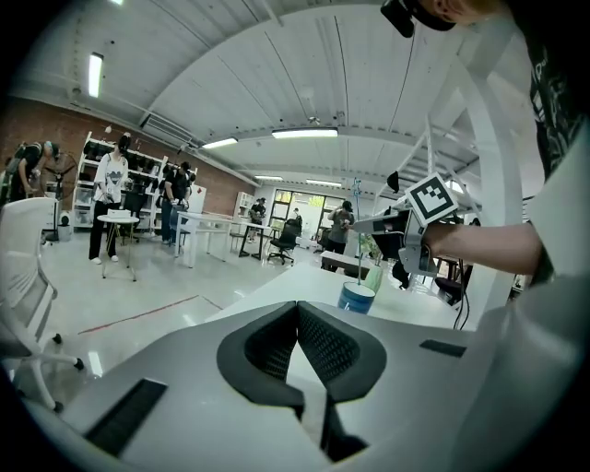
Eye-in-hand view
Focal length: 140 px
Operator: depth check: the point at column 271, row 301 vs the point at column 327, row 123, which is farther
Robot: point at column 327, row 123
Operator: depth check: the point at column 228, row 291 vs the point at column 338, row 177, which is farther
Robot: point at column 338, row 177
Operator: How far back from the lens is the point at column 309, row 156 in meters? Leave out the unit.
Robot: 4.00
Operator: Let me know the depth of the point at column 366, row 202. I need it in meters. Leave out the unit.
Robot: 4.52
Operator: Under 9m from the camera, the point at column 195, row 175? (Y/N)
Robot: Y.
